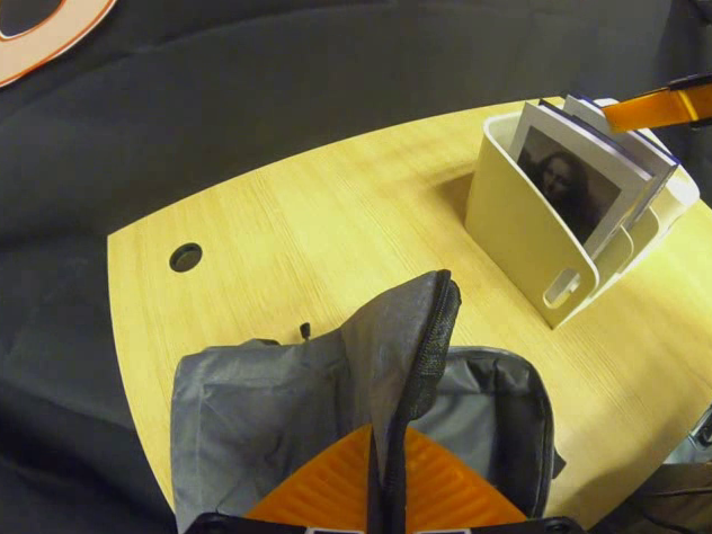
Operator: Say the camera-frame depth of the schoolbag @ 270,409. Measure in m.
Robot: It's about 0.364 m away.
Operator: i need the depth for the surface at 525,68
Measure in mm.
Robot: The surface at 525,68 sits about 650 mm away.
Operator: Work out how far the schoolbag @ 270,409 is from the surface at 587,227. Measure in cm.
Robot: Roughly 42.4 cm in a straight line.
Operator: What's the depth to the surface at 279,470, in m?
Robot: Around 0.321 m.
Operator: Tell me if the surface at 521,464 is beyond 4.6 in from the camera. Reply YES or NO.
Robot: YES
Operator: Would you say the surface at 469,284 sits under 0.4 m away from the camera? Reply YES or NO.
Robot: NO
